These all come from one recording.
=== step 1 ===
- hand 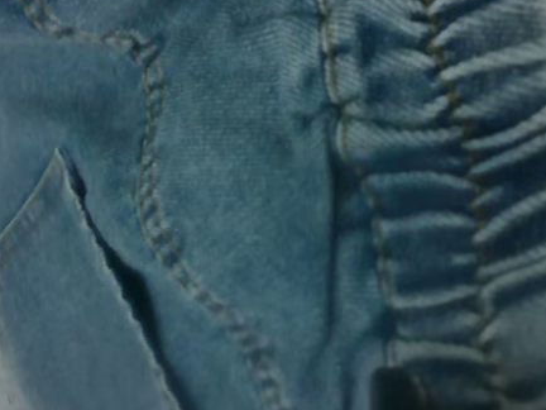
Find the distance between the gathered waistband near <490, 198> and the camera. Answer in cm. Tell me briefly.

Depth: 12.9 centimetres.

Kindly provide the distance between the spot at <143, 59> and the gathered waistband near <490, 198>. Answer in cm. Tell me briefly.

I get 10.0 centimetres.

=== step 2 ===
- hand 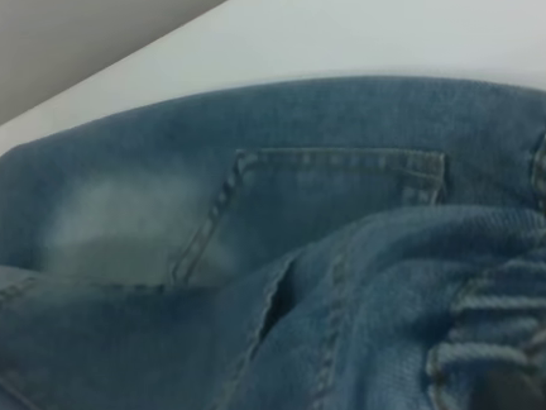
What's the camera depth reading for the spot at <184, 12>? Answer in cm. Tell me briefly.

Around 53.4 centimetres.

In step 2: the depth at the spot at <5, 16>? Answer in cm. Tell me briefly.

Approximately 53.1 centimetres.

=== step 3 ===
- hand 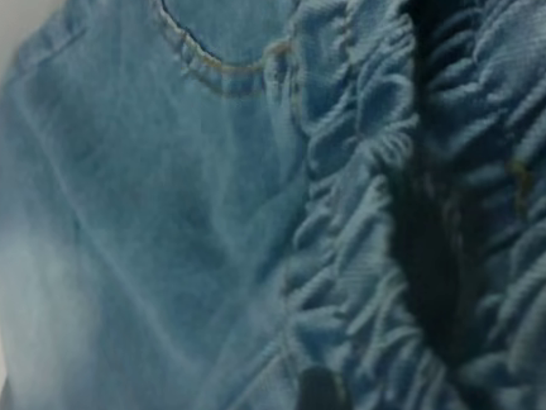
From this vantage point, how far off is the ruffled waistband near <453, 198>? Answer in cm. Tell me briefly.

Its depth is about 16.4 centimetres.

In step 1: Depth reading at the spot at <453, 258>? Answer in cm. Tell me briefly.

Roughly 13.3 centimetres from the viewpoint.

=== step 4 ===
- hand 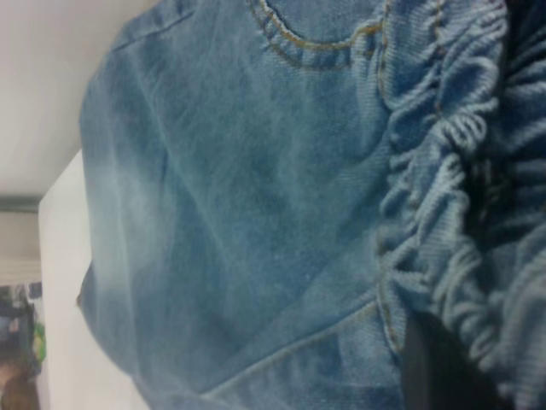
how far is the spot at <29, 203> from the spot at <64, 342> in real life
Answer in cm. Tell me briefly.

It comes to 43.5 centimetres.

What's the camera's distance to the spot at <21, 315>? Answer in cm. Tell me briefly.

It's roughly 237.4 centimetres from the lens.

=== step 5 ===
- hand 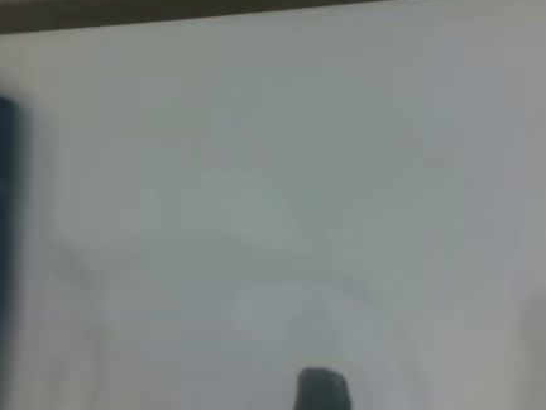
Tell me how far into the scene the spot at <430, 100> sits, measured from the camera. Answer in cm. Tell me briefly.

About 41.5 centimetres.

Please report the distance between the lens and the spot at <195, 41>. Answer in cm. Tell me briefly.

About 46.9 centimetres.

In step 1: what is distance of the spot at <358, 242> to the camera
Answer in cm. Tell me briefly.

Around 14.3 centimetres.

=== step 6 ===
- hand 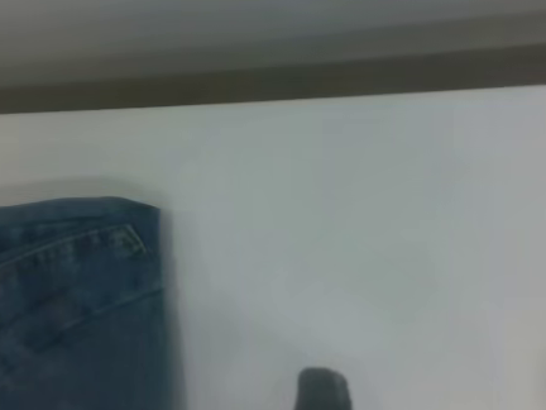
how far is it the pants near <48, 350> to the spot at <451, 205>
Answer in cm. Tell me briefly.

Around 26.9 centimetres.

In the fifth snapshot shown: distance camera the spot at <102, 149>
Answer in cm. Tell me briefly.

47.6 centimetres from the camera.

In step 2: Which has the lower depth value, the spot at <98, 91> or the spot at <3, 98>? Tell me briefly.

The spot at <98, 91> is closest.

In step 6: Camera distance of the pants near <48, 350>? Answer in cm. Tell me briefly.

Estimated at 49.3 centimetres.

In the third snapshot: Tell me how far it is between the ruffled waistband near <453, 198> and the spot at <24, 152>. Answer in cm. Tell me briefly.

About 29.3 centimetres apart.

